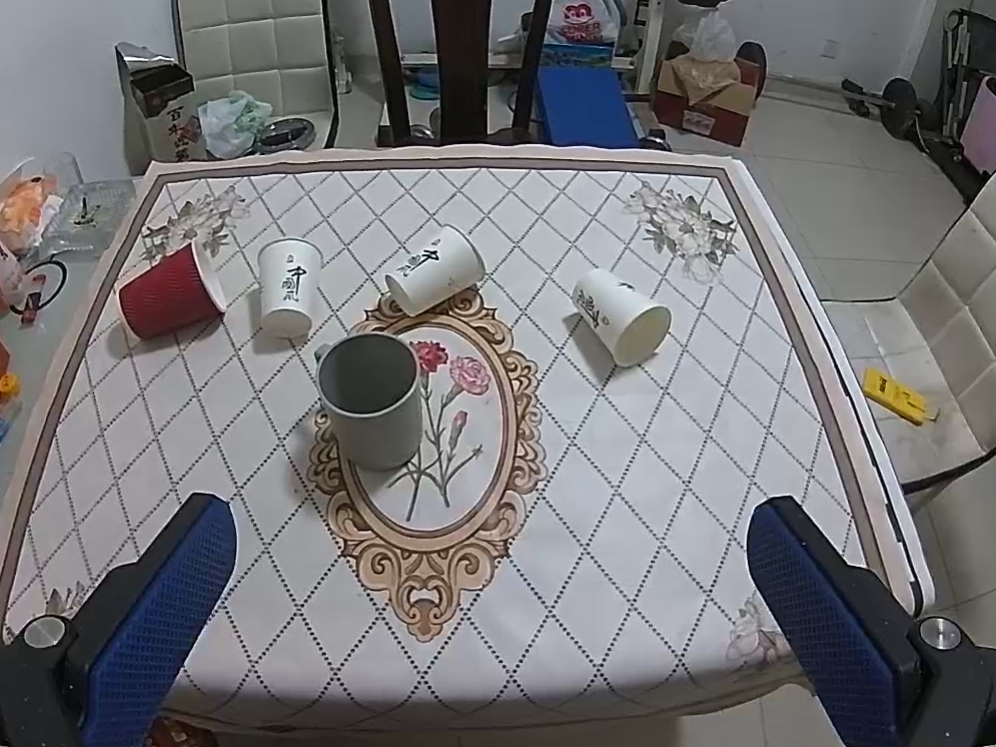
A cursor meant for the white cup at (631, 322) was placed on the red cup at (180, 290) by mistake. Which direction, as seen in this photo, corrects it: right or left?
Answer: Right
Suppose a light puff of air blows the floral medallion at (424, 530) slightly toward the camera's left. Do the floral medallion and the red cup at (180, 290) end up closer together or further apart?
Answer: Closer together
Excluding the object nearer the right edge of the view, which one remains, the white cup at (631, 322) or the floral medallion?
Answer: The floral medallion
